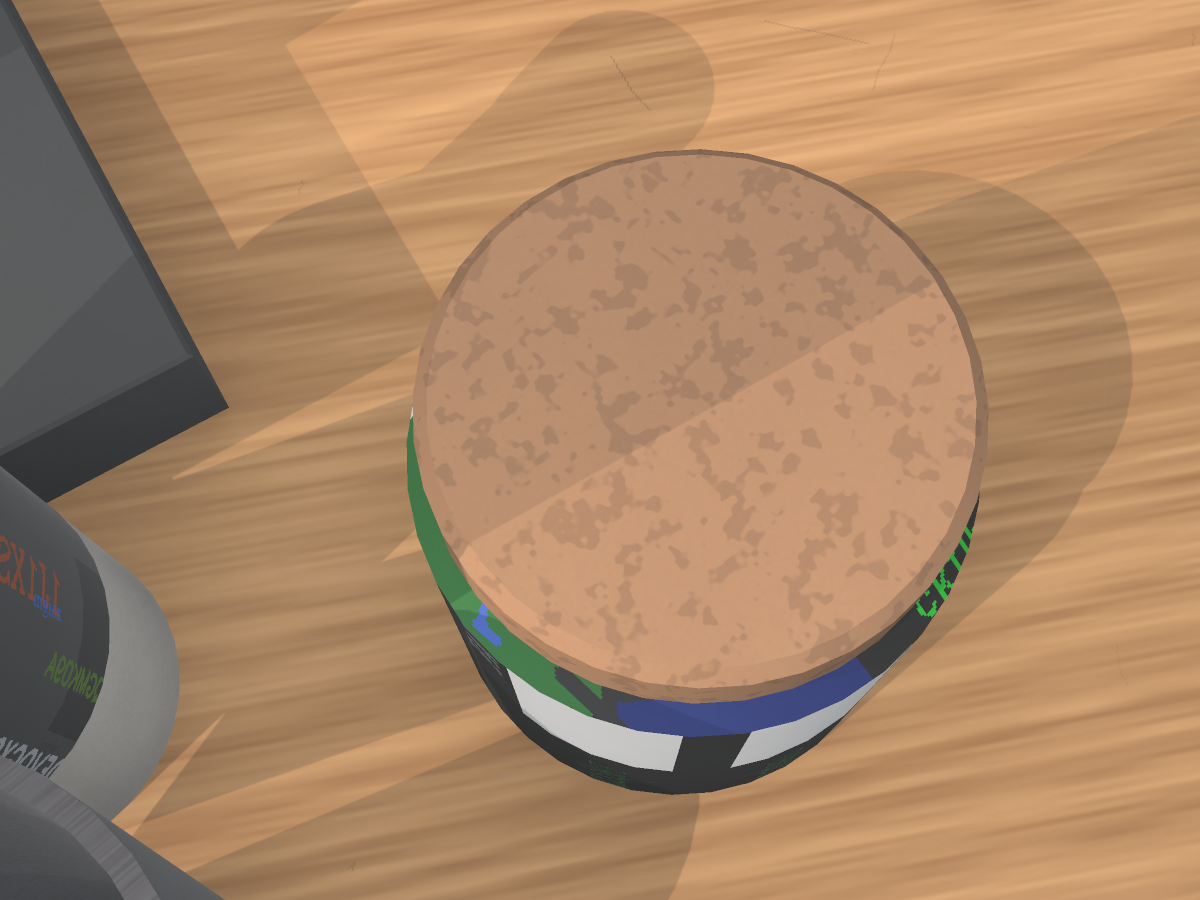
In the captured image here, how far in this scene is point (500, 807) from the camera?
10.36 inches

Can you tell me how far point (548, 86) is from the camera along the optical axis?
31.2 centimetres

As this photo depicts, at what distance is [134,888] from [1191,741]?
19.3 centimetres

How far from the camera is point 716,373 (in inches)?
7.35

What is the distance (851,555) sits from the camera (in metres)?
0.179

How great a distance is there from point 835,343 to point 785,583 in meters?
0.032

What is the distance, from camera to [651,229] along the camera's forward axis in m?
0.193

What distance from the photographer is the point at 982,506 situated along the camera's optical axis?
0.921 feet

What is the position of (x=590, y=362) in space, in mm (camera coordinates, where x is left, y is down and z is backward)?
(1, -11, -187)

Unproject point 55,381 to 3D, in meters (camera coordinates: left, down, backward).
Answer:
(0.097, -0.012, -0.261)

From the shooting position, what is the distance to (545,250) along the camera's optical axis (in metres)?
0.193

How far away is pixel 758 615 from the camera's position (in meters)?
0.176

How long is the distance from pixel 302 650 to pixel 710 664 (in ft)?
0.395

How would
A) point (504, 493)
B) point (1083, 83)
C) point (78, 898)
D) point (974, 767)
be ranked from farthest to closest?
point (1083, 83) > point (974, 767) > point (78, 898) > point (504, 493)

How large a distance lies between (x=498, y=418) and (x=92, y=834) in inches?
2.66

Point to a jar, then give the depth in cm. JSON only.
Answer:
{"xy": [693, 462], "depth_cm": 18.3}

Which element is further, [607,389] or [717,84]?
[717,84]

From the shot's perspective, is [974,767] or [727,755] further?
[974,767]
